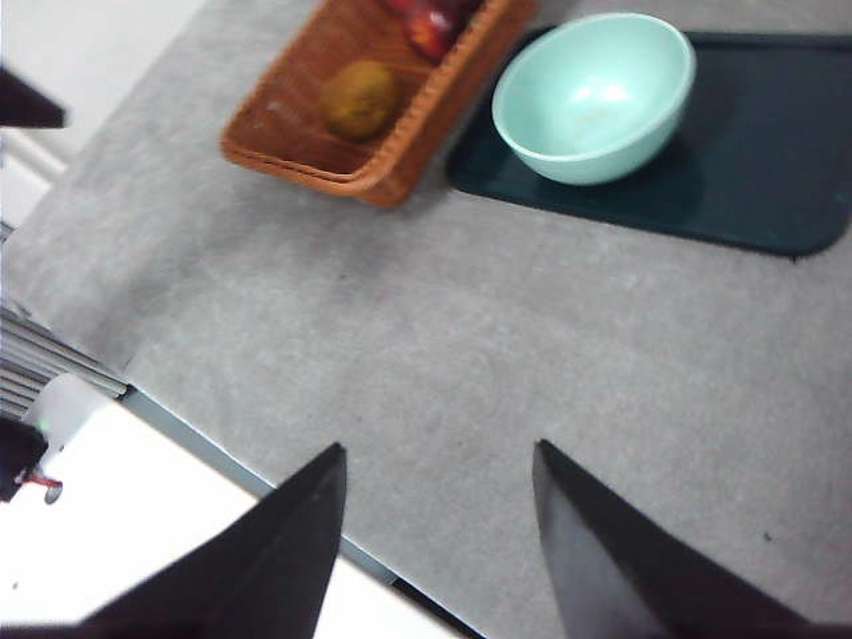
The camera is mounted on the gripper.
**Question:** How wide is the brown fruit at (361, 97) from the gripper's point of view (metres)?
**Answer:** 0.069 m, roughly.

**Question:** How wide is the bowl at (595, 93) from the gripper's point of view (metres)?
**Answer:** 0.119 m, roughly.

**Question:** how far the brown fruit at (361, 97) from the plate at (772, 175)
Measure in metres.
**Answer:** 0.301 m or so.

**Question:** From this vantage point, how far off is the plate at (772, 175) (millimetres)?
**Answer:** Around 354 mm.

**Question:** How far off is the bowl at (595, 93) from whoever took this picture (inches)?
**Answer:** Roughly 16.7 in from the viewpoint.

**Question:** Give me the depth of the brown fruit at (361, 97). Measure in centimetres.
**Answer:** Estimated at 48.0 cm.

